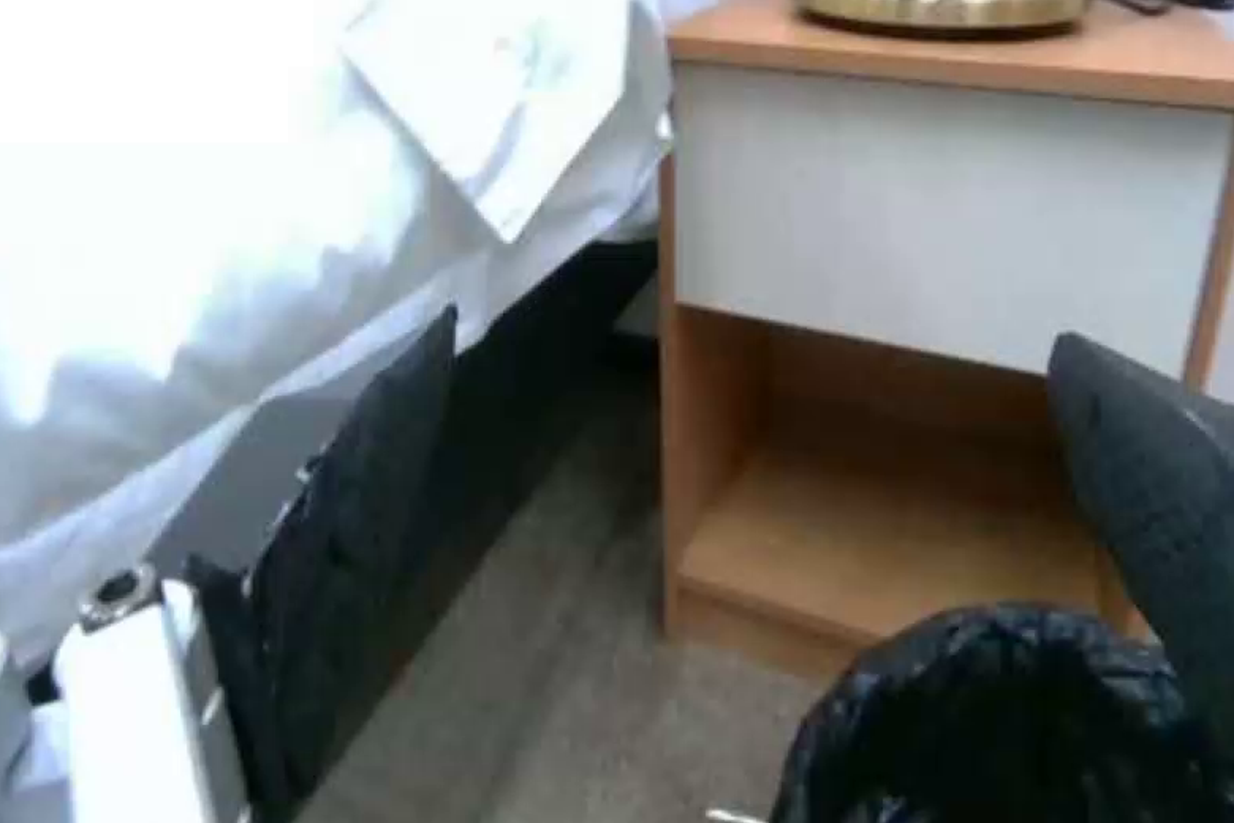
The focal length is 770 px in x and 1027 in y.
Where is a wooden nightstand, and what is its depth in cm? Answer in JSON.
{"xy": [896, 217], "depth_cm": 54.5}
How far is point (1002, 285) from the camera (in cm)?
53.2
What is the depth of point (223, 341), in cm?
30.2
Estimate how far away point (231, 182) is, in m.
0.290
